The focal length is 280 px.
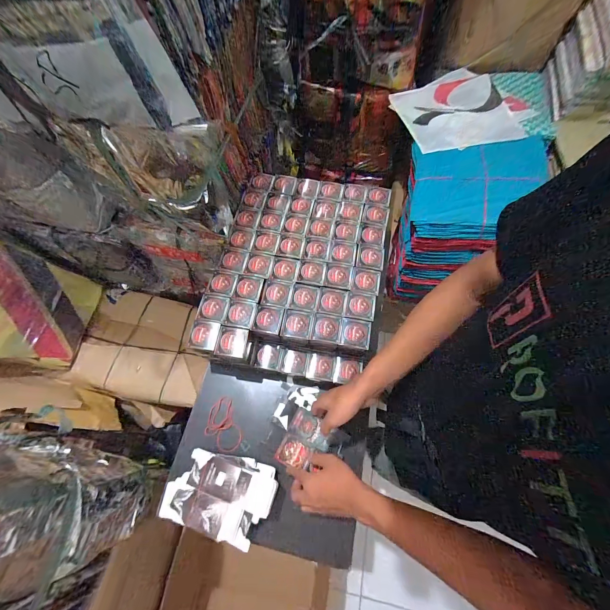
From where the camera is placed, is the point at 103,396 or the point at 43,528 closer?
the point at 43,528

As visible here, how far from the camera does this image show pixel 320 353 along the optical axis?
2.017 ft

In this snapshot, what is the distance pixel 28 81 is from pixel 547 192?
77.2 cm

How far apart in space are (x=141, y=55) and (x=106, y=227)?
60.0 cm

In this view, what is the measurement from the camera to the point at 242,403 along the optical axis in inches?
25.19

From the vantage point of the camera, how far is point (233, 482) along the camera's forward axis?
52.5 cm

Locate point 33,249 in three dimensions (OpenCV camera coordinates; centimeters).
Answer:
(-95.4, -19.5, 97.2)

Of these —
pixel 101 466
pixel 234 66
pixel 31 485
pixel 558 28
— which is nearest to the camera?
pixel 31 485

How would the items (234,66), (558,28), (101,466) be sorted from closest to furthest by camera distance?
(101,466), (234,66), (558,28)

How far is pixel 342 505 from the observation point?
0.444m

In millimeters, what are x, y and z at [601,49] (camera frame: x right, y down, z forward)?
(825, -711, 769)

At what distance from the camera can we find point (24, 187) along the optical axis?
72.3 centimetres

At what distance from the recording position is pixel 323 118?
110.6 cm

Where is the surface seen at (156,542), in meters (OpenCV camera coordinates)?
(-0.399, 0.640, 0.746)

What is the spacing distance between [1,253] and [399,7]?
55.12 inches

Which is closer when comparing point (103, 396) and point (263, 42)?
point (263, 42)

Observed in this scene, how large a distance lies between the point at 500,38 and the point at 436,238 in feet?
2.423

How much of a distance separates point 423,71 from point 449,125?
0.861ft

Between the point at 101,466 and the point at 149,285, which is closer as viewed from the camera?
the point at 101,466

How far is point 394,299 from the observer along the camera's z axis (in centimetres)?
107.5

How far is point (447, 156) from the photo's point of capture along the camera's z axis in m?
0.842

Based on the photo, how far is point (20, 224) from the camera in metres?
0.888

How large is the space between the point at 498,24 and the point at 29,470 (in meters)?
1.576
